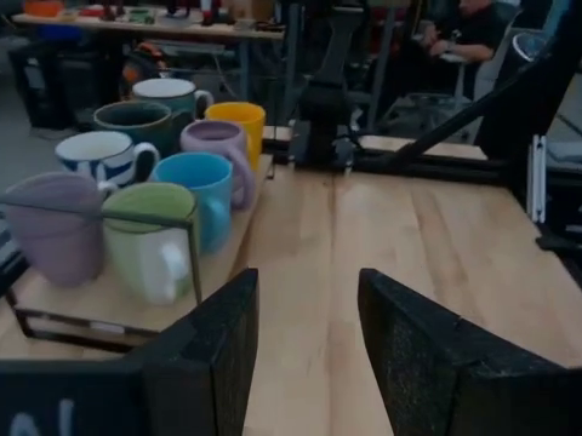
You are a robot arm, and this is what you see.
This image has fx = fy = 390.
Q1. Compute the norm of the vector from the surface at (450, 371) to the surface at (56, 40). (in m) A rough figure will do.
A1. 3.94 m

Q2. From this vantage point, how far off is the surface at (126, 66) (m)? A rough figure will do.
A2. 2.66 m

Q3. The surface at (545, 224) nearer to the lens than the surface at (56, 40)?
A3. yes

